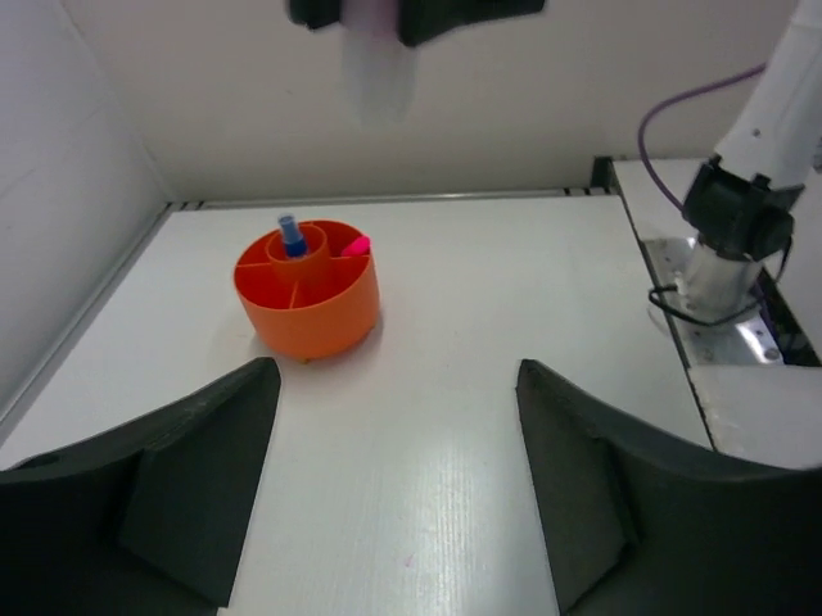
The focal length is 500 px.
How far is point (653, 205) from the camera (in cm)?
68.8
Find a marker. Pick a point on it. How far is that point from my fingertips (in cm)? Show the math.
Where the fingertips would meet: at (394, 369), depth ≈ 14.9 cm
Marker: at (296, 244), depth ≈ 48.8 cm
Forward = object depth - fingertip depth = 48.8 - 14.9 = 33.9 cm
Right of the fingertips ≈ -11.0 cm
Down from the fingertips ≈ -8.4 cm
Straight-line distance = sqrt(forward^2 + right^2 + down^2) = sqrt(33.9^2 + (-11.0)^2 + (-8.4)^2) = 36.6 cm
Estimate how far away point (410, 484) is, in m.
0.447
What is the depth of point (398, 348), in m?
0.558
